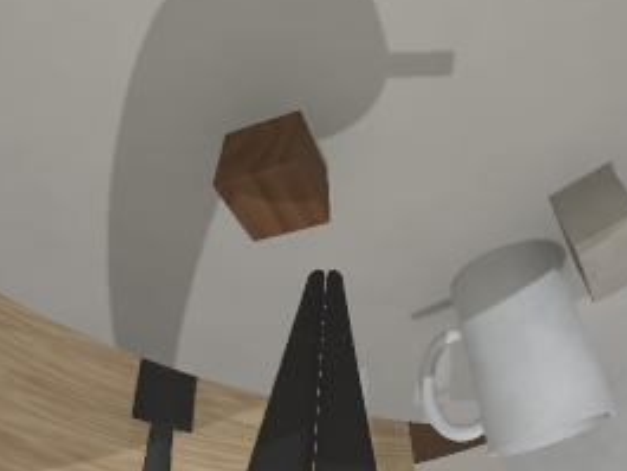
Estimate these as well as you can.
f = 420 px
**Is the cube @ x=273, y=178 nearer than 0.3 metres to the camera or not?**
Yes

**how far away is the point at x=495, y=254 from the point at x=183, y=287
Measure in m. Just the number.**
0.191

**Compute the depth of the block @ x=602, y=230 in camera coordinates. Measure in m. Just the number.**
0.167

